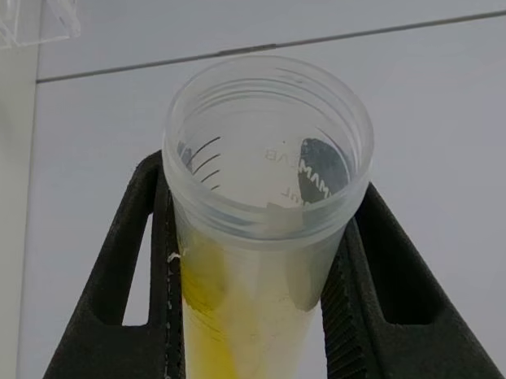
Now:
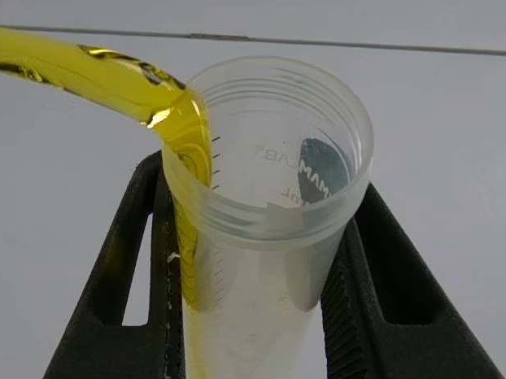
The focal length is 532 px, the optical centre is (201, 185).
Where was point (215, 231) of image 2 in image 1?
moved
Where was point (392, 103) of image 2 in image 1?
[432, 80]
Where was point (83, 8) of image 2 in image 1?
[113, 50]
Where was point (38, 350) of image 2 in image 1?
out of view
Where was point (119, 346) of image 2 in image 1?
on the gripper
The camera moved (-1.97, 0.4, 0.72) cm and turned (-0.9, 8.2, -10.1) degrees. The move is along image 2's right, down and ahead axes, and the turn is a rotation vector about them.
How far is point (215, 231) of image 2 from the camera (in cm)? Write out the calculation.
In image 1: it moved, so can't triangulate
Depth: about 11.8 cm
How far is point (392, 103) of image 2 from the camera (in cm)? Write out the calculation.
In image 1: (432, 80)
Lens distortion: small
With the camera's turn undone = (432, 80) rotated by (0.9, -8.2, 10.1) degrees = (362, 111)
Parallax in x = 362 - 392 = -30 px
Pixels from centre = 362 - 201 = 161 px
Depth = (focal length * move right - pixels from centre * move ahead) / parallax = (532 * (-1.97) - 161 * 0.72) / (-30) = (-1048.04 - 115.92) / (-30) = -1163.96 / (-30) = 38.8 cm
